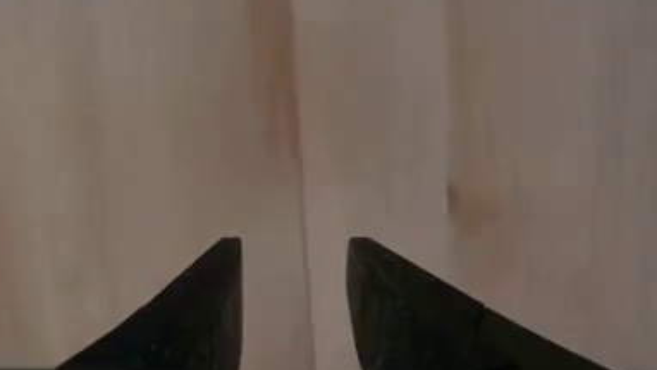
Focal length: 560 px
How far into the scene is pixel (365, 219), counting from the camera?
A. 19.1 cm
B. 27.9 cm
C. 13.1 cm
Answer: A
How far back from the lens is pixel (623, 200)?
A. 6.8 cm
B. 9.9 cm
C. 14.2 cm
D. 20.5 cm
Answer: D
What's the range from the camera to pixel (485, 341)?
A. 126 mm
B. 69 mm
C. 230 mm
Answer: B
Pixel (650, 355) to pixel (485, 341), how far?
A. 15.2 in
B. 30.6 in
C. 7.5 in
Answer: C
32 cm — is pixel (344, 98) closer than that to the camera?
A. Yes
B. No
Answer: A
